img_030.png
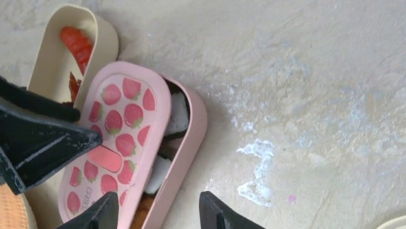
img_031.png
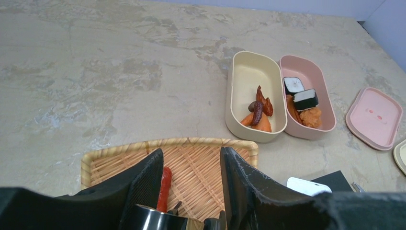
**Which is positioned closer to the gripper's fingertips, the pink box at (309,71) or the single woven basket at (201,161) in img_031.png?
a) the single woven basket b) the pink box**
a)

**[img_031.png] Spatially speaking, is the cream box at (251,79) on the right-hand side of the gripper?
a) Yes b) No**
a)

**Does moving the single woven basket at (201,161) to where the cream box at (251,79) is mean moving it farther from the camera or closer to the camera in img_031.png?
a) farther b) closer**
a)

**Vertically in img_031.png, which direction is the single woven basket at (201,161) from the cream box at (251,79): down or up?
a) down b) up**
a)

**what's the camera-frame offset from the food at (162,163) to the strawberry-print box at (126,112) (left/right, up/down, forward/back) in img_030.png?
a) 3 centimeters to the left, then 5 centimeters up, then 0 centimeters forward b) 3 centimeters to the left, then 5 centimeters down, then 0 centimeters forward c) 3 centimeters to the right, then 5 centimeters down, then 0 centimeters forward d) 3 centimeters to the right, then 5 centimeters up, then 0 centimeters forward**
a)

